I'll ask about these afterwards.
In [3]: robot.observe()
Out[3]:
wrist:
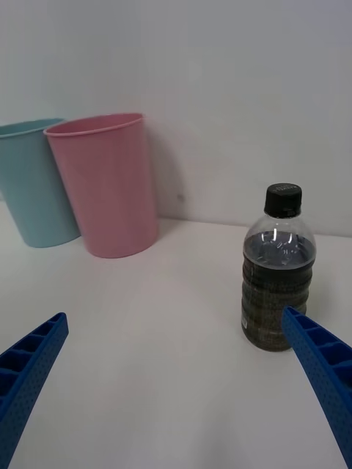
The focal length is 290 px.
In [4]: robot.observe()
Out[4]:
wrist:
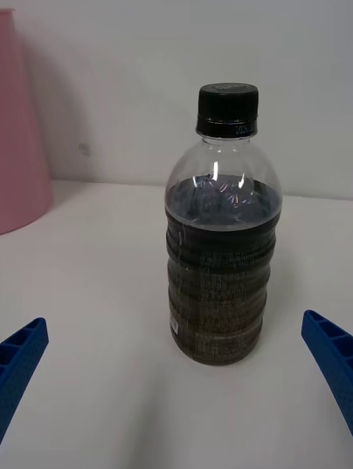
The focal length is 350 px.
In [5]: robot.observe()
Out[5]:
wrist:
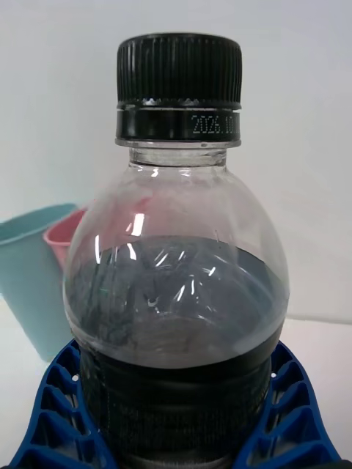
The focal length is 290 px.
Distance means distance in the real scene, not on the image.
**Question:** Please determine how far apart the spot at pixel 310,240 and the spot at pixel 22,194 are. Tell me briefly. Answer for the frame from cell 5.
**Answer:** Looks like 53.6 centimeters.

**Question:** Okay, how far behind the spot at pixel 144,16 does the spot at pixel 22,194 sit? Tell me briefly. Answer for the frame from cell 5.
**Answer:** Depth difference is 25.0 centimeters.

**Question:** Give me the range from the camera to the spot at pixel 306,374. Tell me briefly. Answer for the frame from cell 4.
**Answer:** Approximately 24.0 centimeters.

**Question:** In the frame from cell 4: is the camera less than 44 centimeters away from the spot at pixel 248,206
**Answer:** yep

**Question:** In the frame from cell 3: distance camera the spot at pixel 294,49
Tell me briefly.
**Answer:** It's roughly 39.9 centimeters from the lens.

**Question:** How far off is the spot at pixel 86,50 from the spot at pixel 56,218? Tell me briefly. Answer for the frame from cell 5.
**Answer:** roughly 26.7 centimeters

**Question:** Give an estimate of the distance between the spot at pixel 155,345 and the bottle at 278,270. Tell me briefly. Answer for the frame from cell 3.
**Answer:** That's roughly 17.6 centimeters.

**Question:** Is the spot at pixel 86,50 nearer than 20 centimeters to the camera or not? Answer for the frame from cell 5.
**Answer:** nope

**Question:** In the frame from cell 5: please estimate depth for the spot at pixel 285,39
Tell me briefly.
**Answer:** About 28.7 centimeters from the camera.

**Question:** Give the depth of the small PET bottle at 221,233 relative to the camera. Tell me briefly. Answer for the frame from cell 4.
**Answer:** I'd say 18.4 centimeters.

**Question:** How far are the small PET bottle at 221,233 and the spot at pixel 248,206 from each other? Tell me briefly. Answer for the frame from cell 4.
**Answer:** Looks like 2.0 centimeters.

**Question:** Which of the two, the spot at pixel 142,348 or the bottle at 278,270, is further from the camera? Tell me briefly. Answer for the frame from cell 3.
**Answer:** I'd go with the spot at pixel 142,348.

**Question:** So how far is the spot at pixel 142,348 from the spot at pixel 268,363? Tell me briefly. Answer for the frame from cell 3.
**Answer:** It comes to 14.5 centimeters.

